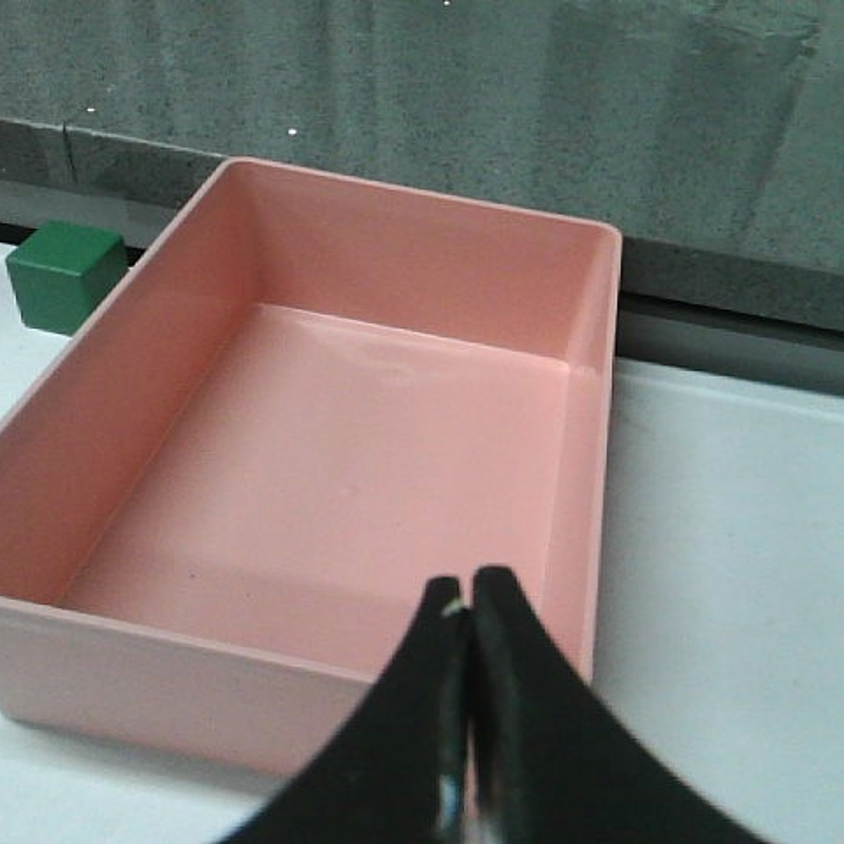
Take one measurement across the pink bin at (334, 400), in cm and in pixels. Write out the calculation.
Physical size ≈ 24.0 cm
Edge pixels: (6, 418), (599, 527)
Size in pixels = sqrt((599 - 6)^2 + (527 - 418)^2) = 603 px
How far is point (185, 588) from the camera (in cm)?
40.9
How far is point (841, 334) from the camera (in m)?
0.554
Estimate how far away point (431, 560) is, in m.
0.439
